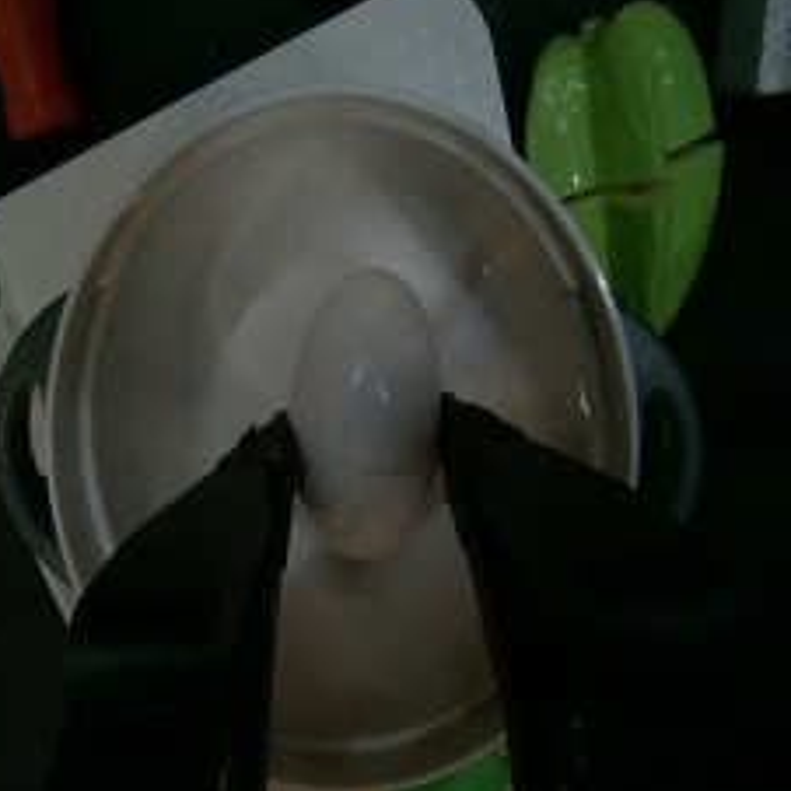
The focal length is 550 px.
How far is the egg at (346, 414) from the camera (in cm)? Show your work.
True size ≈ 3.5 cm
Edges: (288, 414), (439, 414)
Size in the image = 439 - 288 = 151 px
Depth = focal length × true size / size in the image = 550 × 3.5 / 151 = 12.7 cm
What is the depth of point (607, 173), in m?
0.146
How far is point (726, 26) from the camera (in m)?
0.162
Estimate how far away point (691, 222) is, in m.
0.151
